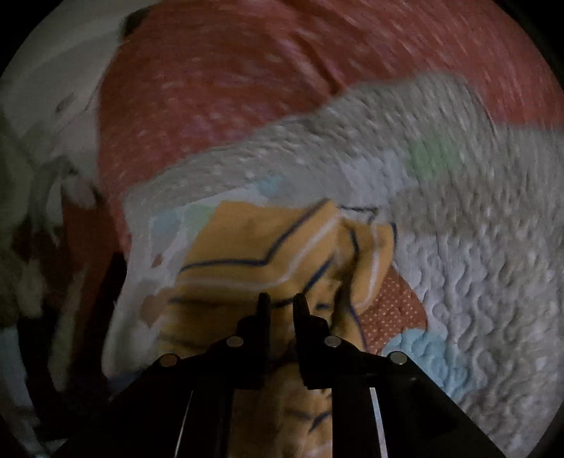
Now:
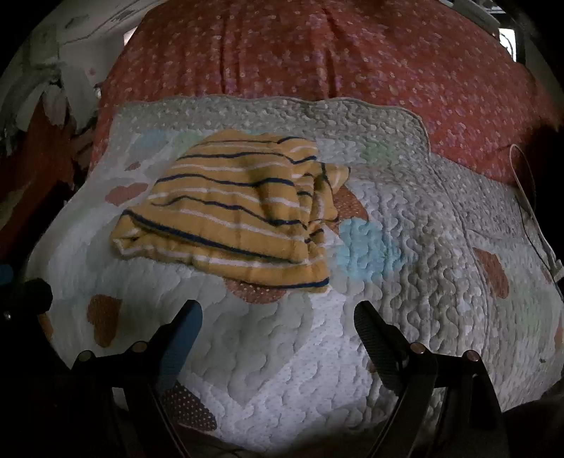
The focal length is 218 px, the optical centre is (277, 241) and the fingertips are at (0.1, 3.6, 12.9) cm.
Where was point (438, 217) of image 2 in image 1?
[529, 297]
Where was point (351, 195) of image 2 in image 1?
[401, 283]
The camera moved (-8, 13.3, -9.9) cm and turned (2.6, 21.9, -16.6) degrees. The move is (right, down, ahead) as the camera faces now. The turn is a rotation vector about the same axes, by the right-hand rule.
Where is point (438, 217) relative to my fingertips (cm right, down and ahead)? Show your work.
Same point in image 1: (529, 297)
Lens distortion: too large to triangulate
Depth ≈ 24.1 cm
Right of the camera ≈ 22.4 cm
Down from the camera ≈ -3.3 cm
Offset = (right, down, depth) - fingertips = (22.4, -3.3, 24.1) - (0.1, 3.6, 12.9) = (22.3, -6.9, 11.2) cm
Would closing now pinch that exact spot? no
